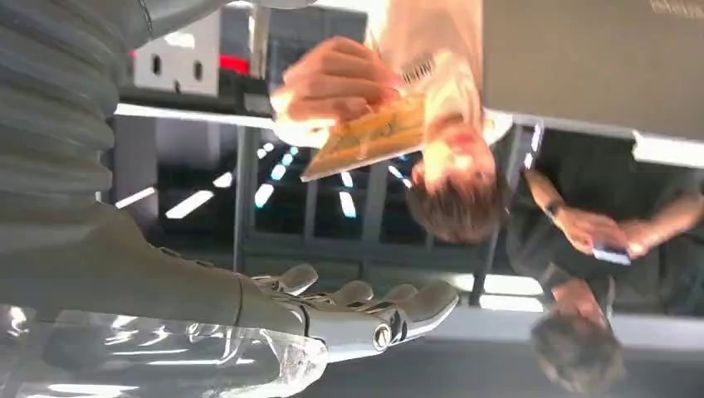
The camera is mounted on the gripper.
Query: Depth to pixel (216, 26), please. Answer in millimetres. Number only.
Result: 968
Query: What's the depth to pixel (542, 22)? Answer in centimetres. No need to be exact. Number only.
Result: 27
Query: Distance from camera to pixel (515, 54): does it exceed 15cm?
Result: yes
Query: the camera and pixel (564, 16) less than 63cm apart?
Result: yes
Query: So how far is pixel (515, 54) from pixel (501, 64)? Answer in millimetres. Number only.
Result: 15
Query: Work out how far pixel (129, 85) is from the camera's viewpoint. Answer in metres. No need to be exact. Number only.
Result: 0.92
